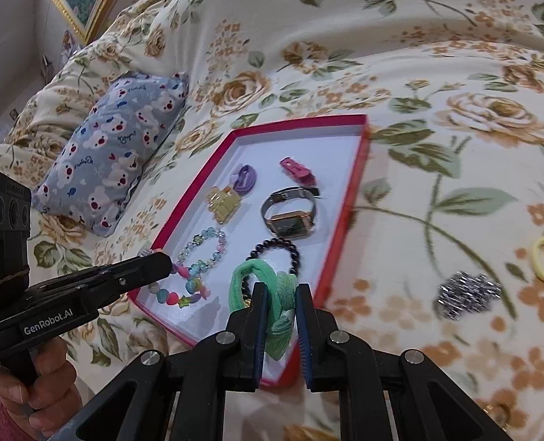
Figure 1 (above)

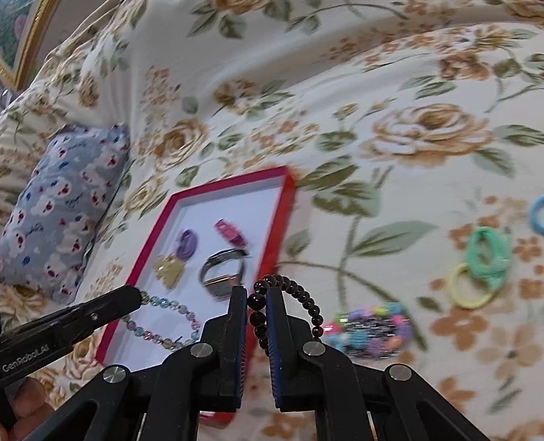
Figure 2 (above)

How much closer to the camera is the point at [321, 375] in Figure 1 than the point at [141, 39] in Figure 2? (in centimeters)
46.6

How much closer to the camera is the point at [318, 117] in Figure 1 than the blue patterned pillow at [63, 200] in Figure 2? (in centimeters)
30.5

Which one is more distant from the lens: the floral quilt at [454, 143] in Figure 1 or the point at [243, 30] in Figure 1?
point at [243, 30] in Figure 1

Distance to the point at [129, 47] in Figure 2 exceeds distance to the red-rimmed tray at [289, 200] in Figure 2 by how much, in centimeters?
22.4

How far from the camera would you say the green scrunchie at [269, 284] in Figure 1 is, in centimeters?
12.0

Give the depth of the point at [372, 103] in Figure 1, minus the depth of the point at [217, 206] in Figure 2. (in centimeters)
-9.2

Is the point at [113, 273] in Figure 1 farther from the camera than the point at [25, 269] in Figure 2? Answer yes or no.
no

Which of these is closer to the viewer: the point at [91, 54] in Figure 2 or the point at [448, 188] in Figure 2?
point at [448, 188] in Figure 2

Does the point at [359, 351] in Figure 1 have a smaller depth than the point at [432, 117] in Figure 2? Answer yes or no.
yes

